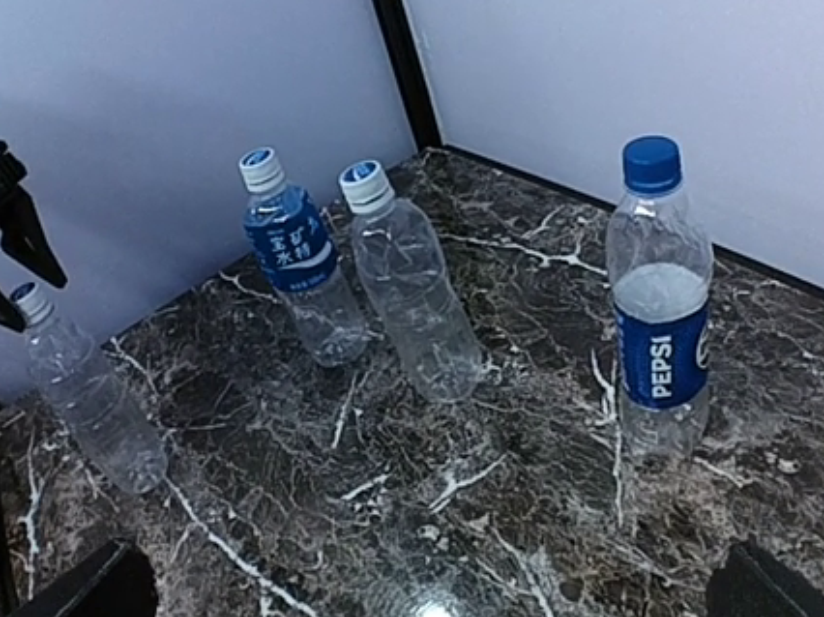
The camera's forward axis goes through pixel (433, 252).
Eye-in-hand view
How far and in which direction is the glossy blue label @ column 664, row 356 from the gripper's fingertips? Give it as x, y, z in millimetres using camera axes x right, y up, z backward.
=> [136, -9, -276]
